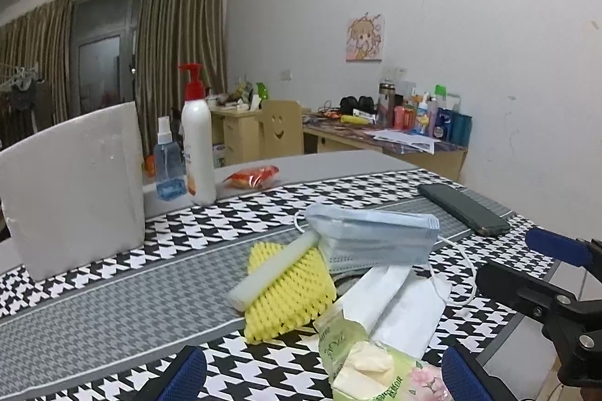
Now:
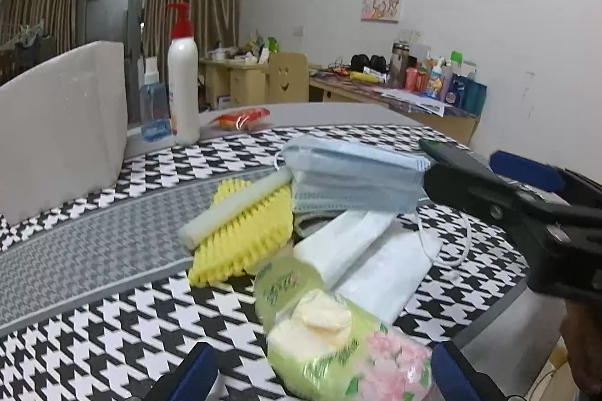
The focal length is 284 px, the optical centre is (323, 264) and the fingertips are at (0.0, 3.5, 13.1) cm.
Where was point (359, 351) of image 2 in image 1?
[403, 385]
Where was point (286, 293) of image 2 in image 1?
[338, 347]
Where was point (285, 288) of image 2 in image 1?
[338, 343]
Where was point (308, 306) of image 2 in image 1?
[358, 355]
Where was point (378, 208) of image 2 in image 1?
[397, 262]
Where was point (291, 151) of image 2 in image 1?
[321, 220]
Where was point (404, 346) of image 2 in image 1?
[436, 376]
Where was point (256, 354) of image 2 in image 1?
[317, 397]
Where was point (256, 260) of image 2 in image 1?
[308, 320]
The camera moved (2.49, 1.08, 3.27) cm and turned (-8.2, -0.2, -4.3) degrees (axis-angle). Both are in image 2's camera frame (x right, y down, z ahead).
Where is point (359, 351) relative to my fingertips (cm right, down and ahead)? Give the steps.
Same point in image 1: (403, 385)
Lens distortion: too large to triangulate
Estimated depth ≈ 11.2 cm
Right of the camera ≈ 1.5 cm
Down from the camera ≈ 3.6 cm
From the fingertips = (right, down, depth) - fingertips = (1.5, 3.6, 11.2) - (0.0, 3.5, 13.1) = (1.5, 0.1, -1.9) cm
Between the fingers? yes
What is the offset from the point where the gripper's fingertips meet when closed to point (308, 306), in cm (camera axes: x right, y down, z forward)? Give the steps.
Same point in image 1: (358, 355)
Lens distortion: small
Without the rotation = (358, 355) rotated by (8.2, 0.2, 4.3) degrees = (353, 314)
Parallax in x = 353 - 308 = 45 px
Pixels from centre = 353 - 323 = 30 px
Depth = (focal length × move right - pixels from centre × move ahead) / parallax = (284 × 2.49 - 30 × 3.27) / 45 = (707.16 - 98.1) / 45 = 609.06 / 45 = 13.5 cm
Right of the camera = (x - centre x) × depth / focal length = (308 - 323) × 13.5 / 284 = -0.7 cm
Down from the camera = (y - centre y) × depth / focal length = (306 - 264) × 13.5 / 284 = 2.0 cm
From the fingertips = (right, down, depth) - fingertips = (-0.7, 2.0, 13.5) - (0.0, 3.5, 13.1) = (-0.7, -1.5, 0.4) cm
Between the fingers? maybe
